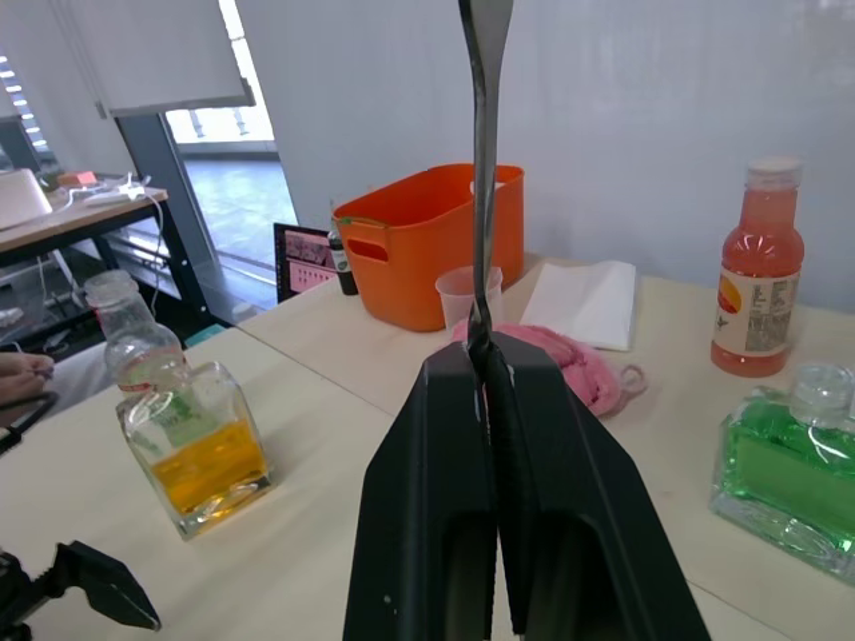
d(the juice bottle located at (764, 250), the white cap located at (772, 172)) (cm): 6.2
